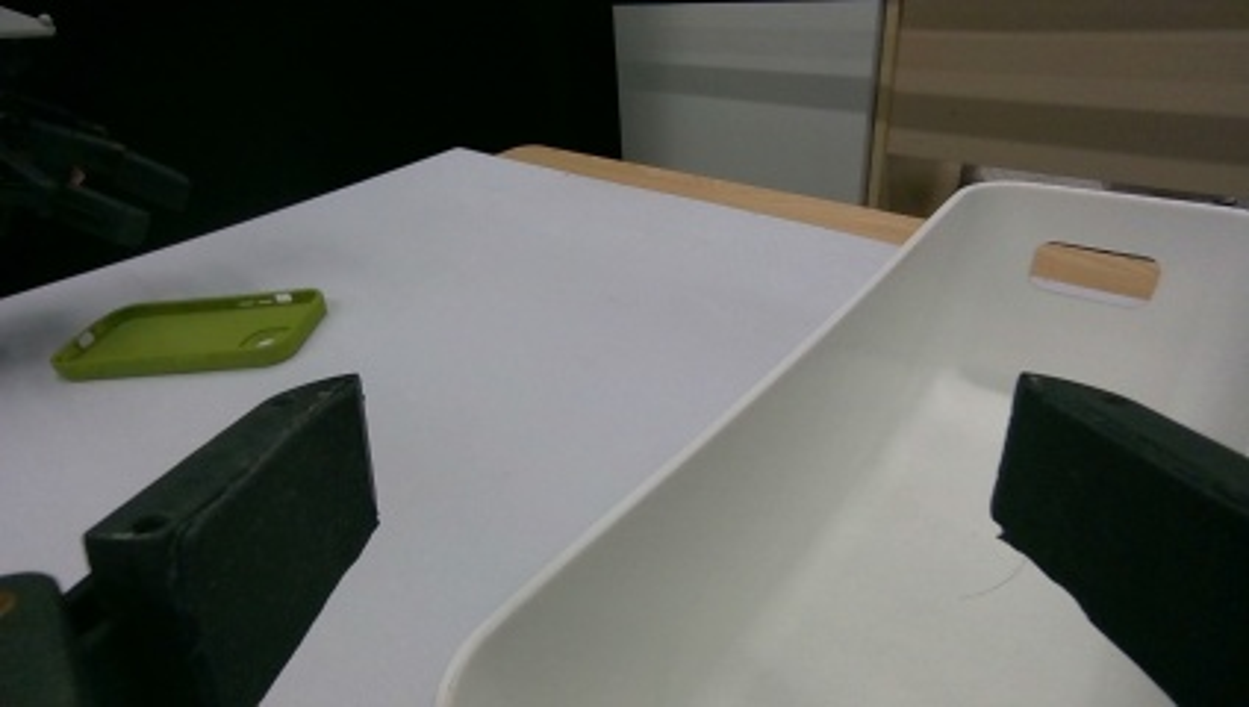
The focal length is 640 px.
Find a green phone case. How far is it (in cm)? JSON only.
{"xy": [245, 331], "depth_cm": 41.0}
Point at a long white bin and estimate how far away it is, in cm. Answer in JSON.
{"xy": [796, 578], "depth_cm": 21.8}
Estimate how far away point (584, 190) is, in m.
0.580
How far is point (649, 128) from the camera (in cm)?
186.3
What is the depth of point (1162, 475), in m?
0.069
